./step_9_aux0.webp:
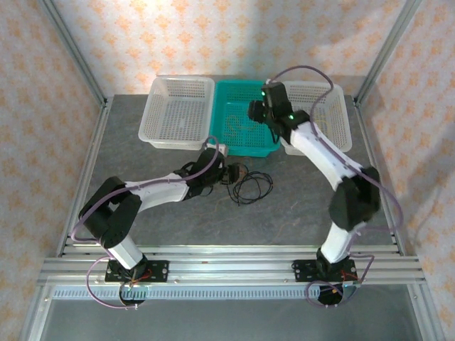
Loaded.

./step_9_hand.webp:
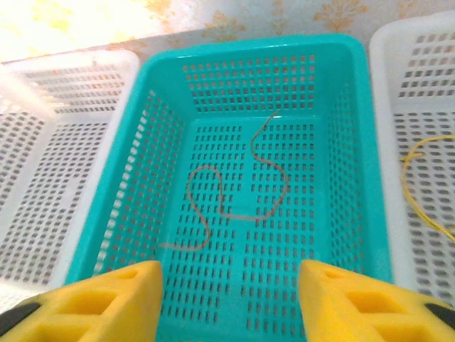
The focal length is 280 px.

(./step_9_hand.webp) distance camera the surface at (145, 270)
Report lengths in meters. approx. 0.081 m
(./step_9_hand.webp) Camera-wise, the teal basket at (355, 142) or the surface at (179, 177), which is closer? the teal basket at (355, 142)
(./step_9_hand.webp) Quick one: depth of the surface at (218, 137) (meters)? approx. 0.400 m
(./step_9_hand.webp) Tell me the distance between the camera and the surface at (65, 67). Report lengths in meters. approx. 0.402 m
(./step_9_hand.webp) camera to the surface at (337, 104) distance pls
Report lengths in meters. approx. 0.321 m
